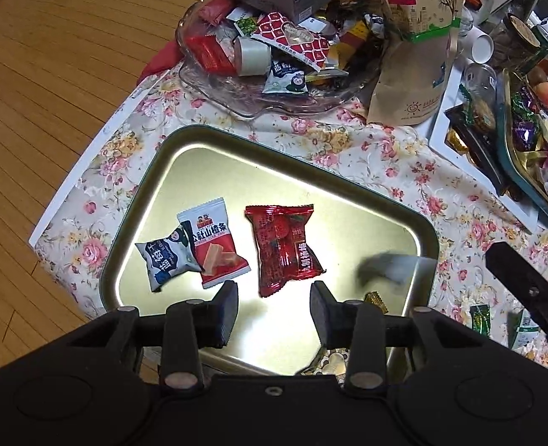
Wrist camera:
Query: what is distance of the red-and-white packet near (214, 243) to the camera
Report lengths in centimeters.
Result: 28.2 centimeters
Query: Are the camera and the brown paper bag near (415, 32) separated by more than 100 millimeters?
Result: yes
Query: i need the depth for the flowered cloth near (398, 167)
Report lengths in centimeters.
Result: 33.7 centimeters
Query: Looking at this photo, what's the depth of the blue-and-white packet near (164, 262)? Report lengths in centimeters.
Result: 26.0 centimeters
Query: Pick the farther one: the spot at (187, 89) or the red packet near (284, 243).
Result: the spot at (187, 89)
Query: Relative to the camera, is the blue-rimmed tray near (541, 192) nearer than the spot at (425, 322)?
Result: no
